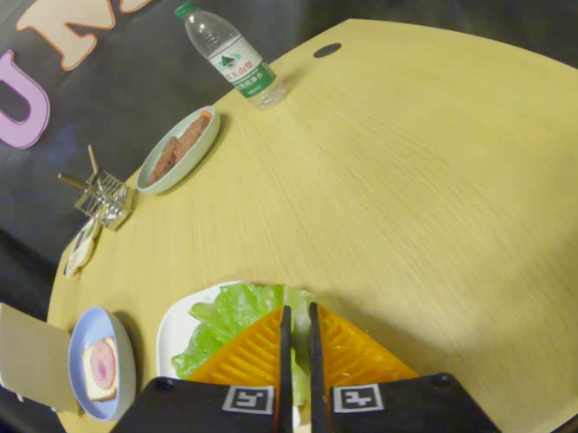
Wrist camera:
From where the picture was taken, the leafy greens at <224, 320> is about 0.20 m away.
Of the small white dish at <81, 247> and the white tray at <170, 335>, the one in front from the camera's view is the white tray.
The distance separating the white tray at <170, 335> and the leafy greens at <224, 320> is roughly 0.09 m.
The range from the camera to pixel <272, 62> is 0.58 m.
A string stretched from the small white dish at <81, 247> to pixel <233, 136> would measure 0.52 m.
